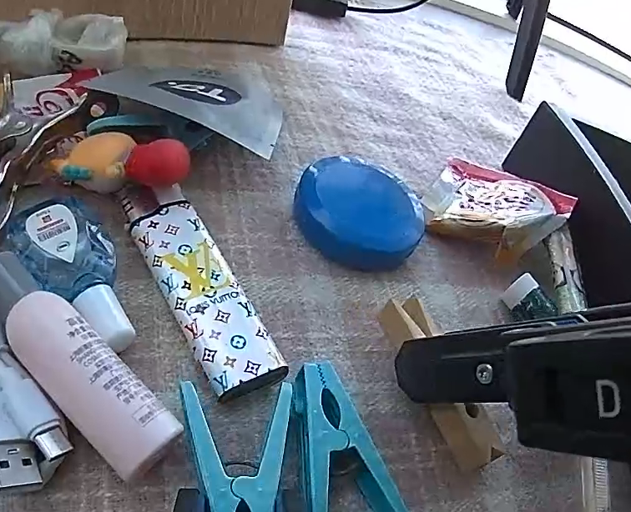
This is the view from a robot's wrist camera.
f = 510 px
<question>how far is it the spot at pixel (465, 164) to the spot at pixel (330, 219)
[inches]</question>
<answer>about 3.8 inches</answer>
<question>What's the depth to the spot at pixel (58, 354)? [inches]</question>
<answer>about 4.3 inches</answer>
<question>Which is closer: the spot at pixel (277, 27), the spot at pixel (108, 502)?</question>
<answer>the spot at pixel (108, 502)</answer>
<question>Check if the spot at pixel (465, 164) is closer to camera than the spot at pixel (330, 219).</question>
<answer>no</answer>
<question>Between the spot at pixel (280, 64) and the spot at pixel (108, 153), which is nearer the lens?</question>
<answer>the spot at pixel (108, 153)</answer>
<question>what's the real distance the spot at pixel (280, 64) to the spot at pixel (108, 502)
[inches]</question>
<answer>about 9.0 inches</answer>
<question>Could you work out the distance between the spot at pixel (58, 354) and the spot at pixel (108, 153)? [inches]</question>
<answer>about 2.9 inches</answer>
